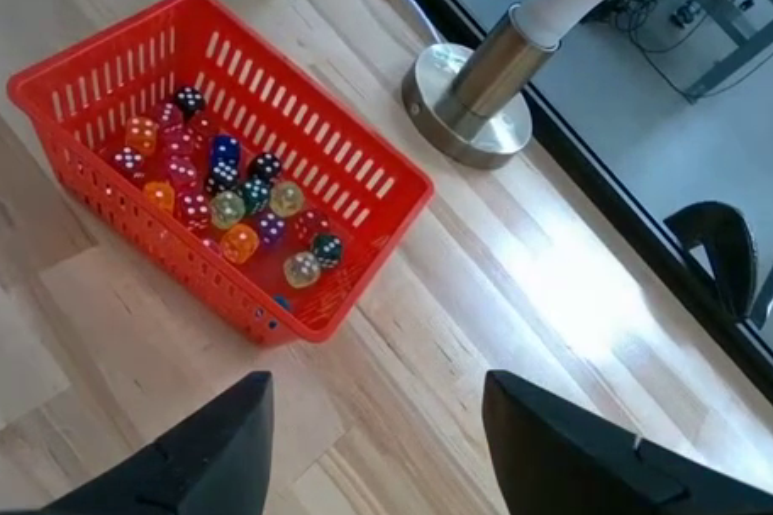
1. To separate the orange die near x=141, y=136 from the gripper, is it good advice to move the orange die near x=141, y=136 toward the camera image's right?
no
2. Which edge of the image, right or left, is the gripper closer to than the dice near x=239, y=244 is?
right
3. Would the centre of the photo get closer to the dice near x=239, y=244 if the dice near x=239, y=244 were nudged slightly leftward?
no
